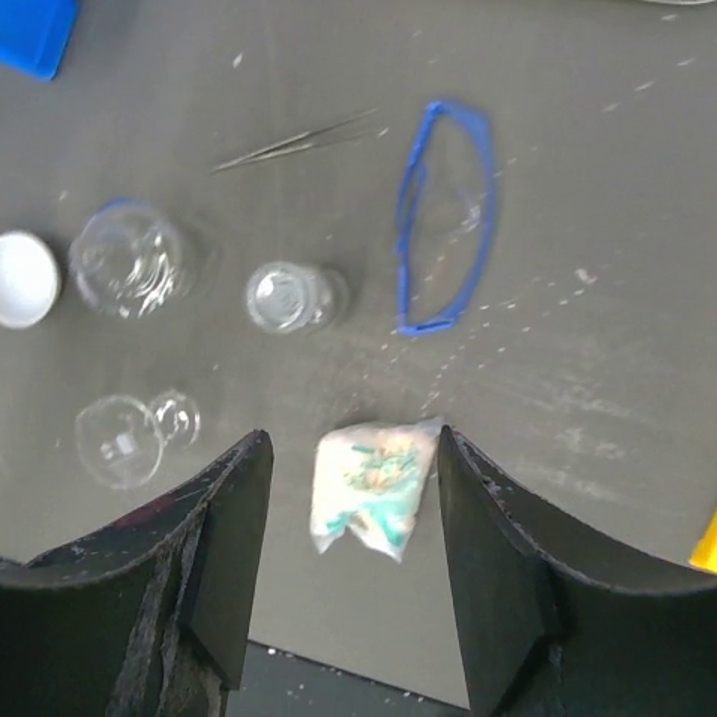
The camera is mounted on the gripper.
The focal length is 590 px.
Query: To reach the blue bin seen at 20,30 in this image, which way should the white dish seen at 17,270 go vertically?
Result: up
Query: Which horizontal side of the white dish seen at 17,270 does the robot's hand occupy in the photo?
Result: right
Query: Relative to the blue bin seen at 20,30, is the gripper on the left side?
Result: no
